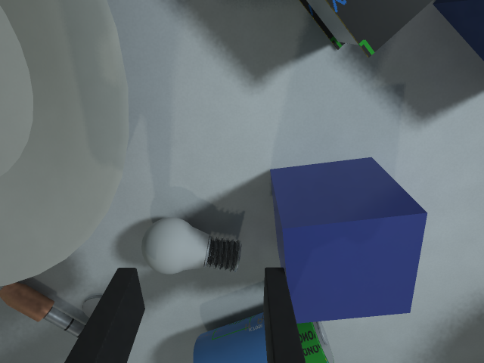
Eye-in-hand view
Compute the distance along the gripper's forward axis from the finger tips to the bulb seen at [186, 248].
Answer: 0.019 meters
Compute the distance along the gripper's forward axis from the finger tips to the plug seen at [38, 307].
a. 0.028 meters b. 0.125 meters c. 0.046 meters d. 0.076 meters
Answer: a
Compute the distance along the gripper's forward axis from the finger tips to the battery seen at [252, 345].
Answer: 0.014 meters
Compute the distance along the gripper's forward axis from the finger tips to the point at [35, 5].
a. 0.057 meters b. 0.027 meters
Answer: b
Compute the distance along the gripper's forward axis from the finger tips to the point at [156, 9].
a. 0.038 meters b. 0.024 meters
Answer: a
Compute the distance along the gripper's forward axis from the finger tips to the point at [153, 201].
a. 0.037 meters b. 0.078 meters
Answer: a
